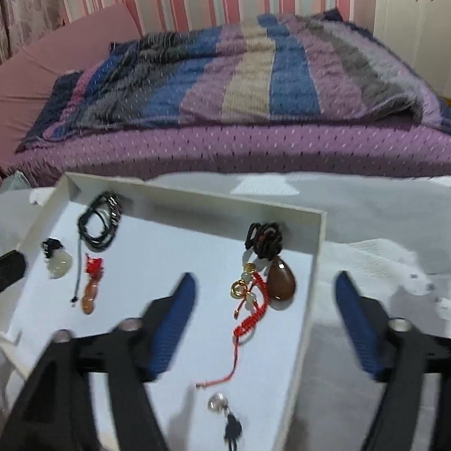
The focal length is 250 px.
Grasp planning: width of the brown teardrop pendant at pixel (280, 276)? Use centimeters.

About 2 centimeters.

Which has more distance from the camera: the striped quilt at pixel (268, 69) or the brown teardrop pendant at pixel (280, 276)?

The striped quilt.

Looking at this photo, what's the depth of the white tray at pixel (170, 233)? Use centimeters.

About 25 centimeters.

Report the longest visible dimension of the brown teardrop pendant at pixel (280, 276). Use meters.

About 0.03 meters.

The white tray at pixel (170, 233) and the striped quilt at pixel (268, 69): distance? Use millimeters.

About 973 millimeters.

